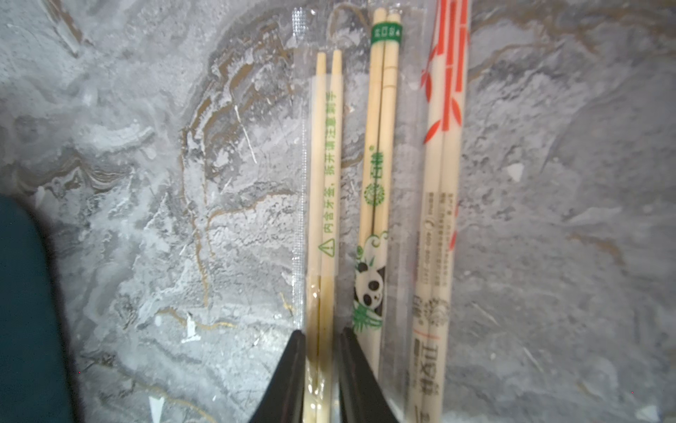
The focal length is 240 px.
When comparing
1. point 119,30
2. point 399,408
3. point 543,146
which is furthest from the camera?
point 119,30

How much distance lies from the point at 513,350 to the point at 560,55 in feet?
0.327

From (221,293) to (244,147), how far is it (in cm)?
6.5

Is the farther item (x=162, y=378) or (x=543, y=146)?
(x=162, y=378)

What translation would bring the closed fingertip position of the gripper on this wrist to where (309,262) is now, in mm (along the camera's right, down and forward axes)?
(-7, -29, 5)

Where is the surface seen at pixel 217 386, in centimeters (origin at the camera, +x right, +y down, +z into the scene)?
(-5.3, 8.2, 11.7)

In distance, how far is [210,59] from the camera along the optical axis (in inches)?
4.36

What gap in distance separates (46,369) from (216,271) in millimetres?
110

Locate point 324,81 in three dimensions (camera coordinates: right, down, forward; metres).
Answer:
(0.000, -0.048, 0.096)

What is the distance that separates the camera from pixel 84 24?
12.8 cm

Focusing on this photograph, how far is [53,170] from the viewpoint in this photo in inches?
5.40

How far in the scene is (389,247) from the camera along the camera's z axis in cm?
9.4

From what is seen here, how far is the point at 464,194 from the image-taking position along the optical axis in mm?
89

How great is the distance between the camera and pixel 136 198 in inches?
4.87

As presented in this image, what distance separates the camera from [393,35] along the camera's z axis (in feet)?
0.285

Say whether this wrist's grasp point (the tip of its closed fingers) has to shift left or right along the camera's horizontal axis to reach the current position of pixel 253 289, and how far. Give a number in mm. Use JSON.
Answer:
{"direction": "left", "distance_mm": 34}

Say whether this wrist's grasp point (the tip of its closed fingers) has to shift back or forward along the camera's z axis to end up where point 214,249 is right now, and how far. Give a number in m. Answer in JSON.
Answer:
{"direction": "forward", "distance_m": 0.019}

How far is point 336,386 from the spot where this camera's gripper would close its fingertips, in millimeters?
20

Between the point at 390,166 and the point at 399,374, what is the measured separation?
77mm

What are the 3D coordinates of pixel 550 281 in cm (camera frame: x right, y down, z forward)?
(8.1, 2.5, 8.5)

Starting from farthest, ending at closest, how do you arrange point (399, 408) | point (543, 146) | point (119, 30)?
point (119, 30)
point (543, 146)
point (399, 408)

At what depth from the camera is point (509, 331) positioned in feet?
0.289

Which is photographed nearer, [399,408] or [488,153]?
[399,408]

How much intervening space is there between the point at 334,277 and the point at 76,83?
6.75 inches

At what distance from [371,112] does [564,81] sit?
0.066 metres

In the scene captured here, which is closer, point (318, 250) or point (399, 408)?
point (399, 408)

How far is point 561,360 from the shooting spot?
0.085m
